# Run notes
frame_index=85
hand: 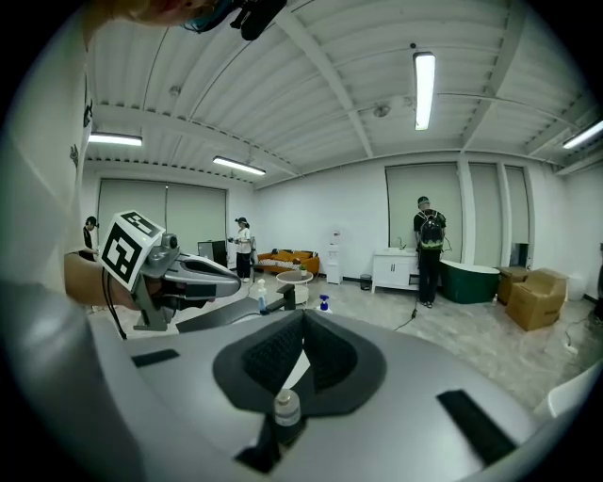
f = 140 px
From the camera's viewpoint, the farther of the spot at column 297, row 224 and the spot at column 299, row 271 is the spot at column 297, row 224.
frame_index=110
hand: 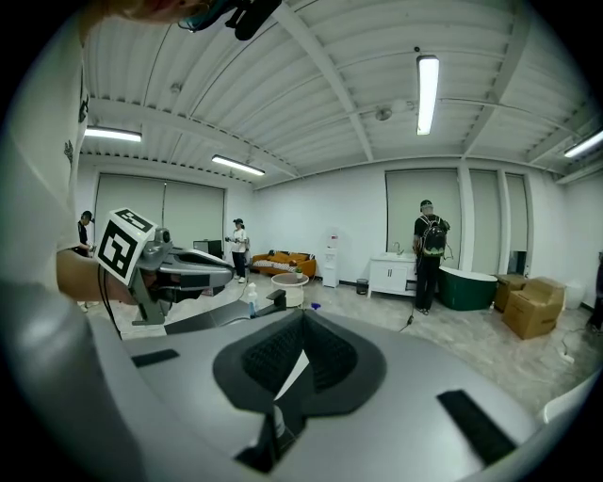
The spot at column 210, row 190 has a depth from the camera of 12.7 ft.
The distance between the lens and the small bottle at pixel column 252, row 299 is 2.3 ft.
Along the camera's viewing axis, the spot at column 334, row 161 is 10.2 ft out.
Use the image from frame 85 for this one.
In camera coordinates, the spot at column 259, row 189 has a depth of 16.1 ft.
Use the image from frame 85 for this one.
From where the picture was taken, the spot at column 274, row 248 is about 15.4 ft away.
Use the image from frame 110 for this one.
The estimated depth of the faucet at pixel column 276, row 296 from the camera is 2.0 ft.
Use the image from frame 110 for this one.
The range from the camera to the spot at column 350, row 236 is 10.5 ft.
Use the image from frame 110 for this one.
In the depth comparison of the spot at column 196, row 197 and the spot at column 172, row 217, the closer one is the spot at column 172, row 217.
